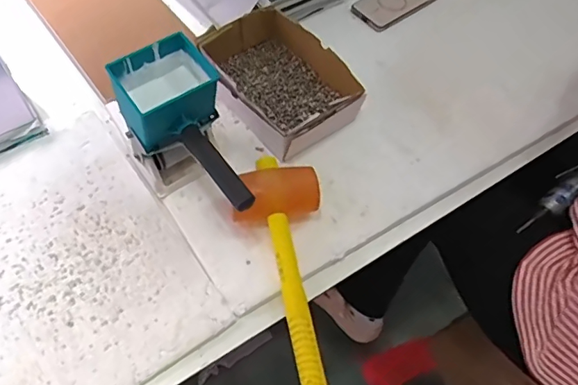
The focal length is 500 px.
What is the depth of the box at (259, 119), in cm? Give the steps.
Endpoints: (235, 20), (327, 137)
Physical span ≈ 23.5 cm
Span in the image = √((327 - 235)² + (137 - 20)²) = 149 px
Distance = focal length × physical span / span in the image = 500 × 23.5 / 149 = 78.9 cm
